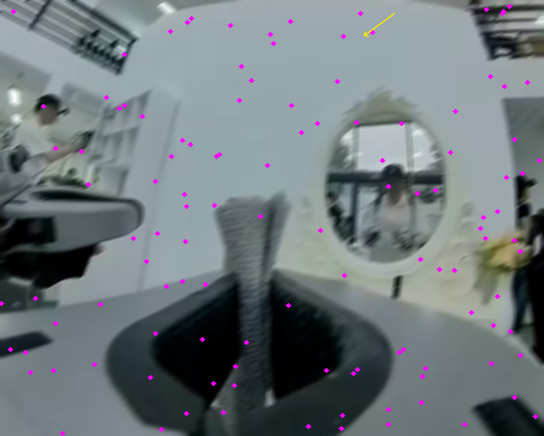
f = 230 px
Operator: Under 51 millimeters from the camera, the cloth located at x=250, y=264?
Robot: no
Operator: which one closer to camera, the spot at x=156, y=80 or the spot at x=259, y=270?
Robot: the spot at x=259, y=270
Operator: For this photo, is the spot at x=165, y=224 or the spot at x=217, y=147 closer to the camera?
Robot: the spot at x=217, y=147
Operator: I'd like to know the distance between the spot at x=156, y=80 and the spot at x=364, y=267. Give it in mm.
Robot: 2441 millimeters
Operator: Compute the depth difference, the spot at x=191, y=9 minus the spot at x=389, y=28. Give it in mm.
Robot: 1054 millimeters
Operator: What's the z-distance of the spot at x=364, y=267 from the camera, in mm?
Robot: 811 millimeters
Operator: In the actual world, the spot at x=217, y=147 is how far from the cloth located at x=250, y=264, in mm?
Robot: 1313 millimeters
